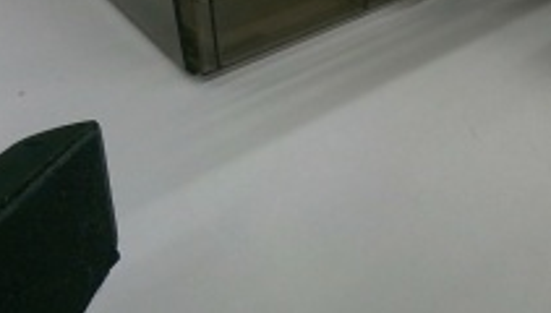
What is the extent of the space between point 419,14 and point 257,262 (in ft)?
0.484

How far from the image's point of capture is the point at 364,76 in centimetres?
21.6

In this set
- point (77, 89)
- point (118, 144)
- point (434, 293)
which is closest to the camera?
point (434, 293)

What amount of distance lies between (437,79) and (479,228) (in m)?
0.073

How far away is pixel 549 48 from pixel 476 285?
129 millimetres

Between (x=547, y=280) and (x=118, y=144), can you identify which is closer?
(x=547, y=280)

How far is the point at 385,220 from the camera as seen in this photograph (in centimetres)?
16.4

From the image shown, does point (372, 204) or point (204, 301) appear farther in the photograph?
point (372, 204)

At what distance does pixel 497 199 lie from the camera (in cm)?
16.8

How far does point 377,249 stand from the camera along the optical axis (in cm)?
15.6

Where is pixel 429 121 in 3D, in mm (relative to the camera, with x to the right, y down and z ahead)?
(54, -12, 196)

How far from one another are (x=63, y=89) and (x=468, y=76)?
0.152 metres

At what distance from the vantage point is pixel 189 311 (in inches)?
5.70

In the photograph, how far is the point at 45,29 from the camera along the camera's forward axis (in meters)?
0.247

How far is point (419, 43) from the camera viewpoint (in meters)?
0.232

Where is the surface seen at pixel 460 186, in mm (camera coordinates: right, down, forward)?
(58, 9, 173)

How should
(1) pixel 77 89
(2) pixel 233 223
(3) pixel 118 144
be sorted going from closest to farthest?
(2) pixel 233 223, (3) pixel 118 144, (1) pixel 77 89

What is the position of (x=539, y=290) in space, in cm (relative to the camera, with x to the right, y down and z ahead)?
(7.0, 3.6, 14.4)

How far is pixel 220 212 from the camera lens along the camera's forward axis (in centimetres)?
16.9

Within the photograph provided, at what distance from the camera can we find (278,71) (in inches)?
8.64

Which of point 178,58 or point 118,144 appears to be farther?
point 178,58

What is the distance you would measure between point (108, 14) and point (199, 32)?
6.9 cm

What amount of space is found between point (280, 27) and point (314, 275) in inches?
4.51
